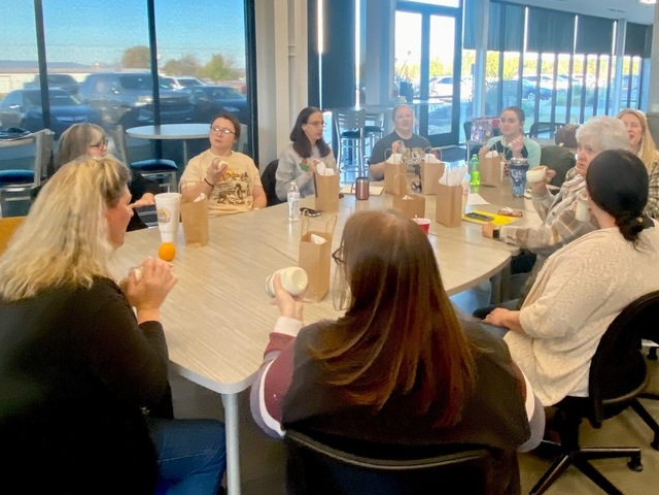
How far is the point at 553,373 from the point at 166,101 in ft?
17.6

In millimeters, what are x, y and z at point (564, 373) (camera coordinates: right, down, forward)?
(686, 368, 2078)

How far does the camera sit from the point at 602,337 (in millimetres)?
2003

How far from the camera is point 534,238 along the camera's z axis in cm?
263

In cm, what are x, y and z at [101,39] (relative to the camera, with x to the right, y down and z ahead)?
(-191, -173, 618)

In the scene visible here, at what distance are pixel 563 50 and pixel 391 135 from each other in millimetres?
10495

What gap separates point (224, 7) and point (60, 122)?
1858 millimetres

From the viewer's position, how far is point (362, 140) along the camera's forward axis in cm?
886

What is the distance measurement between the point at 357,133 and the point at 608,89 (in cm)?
954

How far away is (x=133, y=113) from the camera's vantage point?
6528 mm

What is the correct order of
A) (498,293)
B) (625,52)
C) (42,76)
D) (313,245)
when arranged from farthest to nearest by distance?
(625,52) → (42,76) → (498,293) → (313,245)

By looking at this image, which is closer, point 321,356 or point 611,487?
point 321,356

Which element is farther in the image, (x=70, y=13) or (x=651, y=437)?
(x=70, y=13)

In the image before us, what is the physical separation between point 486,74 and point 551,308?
10.9m

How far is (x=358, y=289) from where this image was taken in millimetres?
1229

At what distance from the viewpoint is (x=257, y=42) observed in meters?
6.39

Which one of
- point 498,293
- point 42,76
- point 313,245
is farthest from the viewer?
point 42,76

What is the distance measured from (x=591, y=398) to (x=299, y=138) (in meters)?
2.56

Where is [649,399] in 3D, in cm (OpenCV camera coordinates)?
(133, 63, 297)

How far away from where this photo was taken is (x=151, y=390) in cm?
144

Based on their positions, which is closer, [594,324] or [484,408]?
[484,408]

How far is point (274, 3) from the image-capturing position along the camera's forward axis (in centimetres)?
616

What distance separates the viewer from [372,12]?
950cm
